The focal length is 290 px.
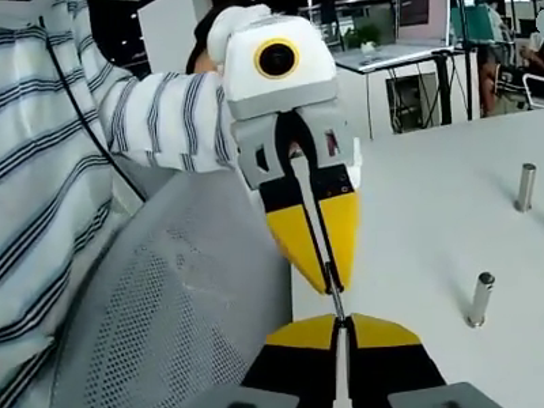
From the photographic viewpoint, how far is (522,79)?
52.79 inches

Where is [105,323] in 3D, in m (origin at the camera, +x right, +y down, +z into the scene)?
(-0.128, 0.088, 0.176)

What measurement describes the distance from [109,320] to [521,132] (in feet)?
2.43

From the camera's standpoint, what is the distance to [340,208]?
0.468 ft

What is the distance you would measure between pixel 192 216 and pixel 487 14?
197.3cm

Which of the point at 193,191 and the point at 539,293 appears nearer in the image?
the point at 539,293

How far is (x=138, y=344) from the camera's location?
18.4 centimetres

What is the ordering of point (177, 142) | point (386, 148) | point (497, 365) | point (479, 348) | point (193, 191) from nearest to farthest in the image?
1. point (497, 365)
2. point (479, 348)
3. point (177, 142)
4. point (193, 191)
5. point (386, 148)

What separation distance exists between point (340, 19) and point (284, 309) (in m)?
5.35

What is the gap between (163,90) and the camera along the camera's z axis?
0.954ft

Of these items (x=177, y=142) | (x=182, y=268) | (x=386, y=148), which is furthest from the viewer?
(x=386, y=148)

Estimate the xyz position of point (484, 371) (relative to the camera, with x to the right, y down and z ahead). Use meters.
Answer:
(0.159, 0.141, 0.153)

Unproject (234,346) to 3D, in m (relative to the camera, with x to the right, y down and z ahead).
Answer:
(-0.040, 0.134, 0.250)

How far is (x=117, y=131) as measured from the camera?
0.983ft

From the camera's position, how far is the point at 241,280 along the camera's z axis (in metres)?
0.31

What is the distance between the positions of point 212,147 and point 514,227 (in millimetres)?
365

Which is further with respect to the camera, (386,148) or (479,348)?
(386,148)

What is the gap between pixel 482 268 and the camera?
0.777 ft

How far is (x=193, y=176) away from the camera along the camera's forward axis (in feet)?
1.12

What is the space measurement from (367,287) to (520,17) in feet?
19.87

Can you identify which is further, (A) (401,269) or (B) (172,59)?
(B) (172,59)

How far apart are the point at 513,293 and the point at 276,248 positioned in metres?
0.29

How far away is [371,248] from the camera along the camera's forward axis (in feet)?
1.08
